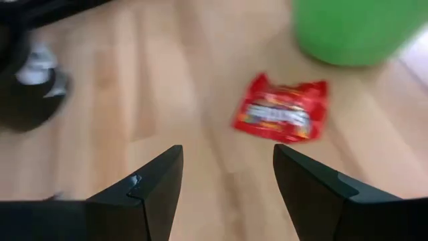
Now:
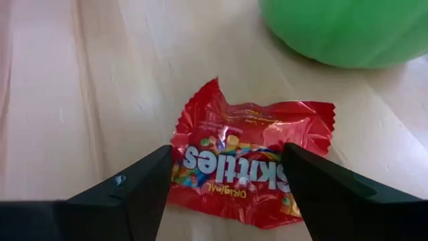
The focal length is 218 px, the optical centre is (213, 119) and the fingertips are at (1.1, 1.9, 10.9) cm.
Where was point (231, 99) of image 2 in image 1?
[273, 81]
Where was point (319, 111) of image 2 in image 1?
[322, 88]
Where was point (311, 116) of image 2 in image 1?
[317, 90]
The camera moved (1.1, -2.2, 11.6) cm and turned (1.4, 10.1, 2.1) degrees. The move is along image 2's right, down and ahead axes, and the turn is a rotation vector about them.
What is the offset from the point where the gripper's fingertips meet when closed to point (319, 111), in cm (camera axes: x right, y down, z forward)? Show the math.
Match in image 1: (322, 88)
Lens distortion: small
Corrected for the turn = (322, 88) rotated by (-1.4, -10.1, -2.1) degrees = (276, 92)
Shift in x = 276 - 319 = -43 px
Pixels from centre = 276 - 213 = 63 px
Depth = (focal length * move right - pixels from centre * move ahead) / shift = (218 * 1.1 - 63 * 11.6) / (-43) = (239.8 - 730.8) / (-43) = -491 / (-43) = 11.4 cm
Right of the camera = (x - centre x) * depth / focal length = (319 - 213) * 11.4 / 218 = 5.5 cm
Down from the camera = (y - centre y) * depth / focal length = (111 - 119) * 11.4 / 218 = -0.4 cm
From the fingertips = (right, down, depth) - fingertips = (5.5, -0.4, 11.4) - (1.1, 1.9, 10.9) = (4.4, -2.3, 0.5) cm
Between the fingers? no
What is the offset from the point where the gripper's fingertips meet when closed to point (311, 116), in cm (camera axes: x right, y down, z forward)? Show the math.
Match in image 1: (317, 90)
Lens distortion: small
Corrected for the turn = (317, 90) rotated by (-1.4, -10.1, -2.1) degrees = (272, 94)
Shift in x = 272 - 311 = -39 px
Pixels from centre = 272 - 213 = 59 px
Depth = (focal length * move right - pixels from centre * move ahead) / shift = (218 * 1.1 - 59 * 11.6) / (-39) = (239.8 - 684.4) / (-39) = -444.6 / (-39) = 11.4 cm
Right of the camera = (x - centre x) * depth / focal length = (311 - 213) * 11.4 / 218 = 5.1 cm
Down from the camera = (y - centre y) * depth / focal length = (116 - 119) * 11.4 / 218 = -0.2 cm
From the fingertips = (right, down, depth) - fingertips = (5.1, -0.2, 11.4) - (1.1, 1.9, 10.9) = (4.0, -2.1, 0.5) cm
Between the fingers? maybe
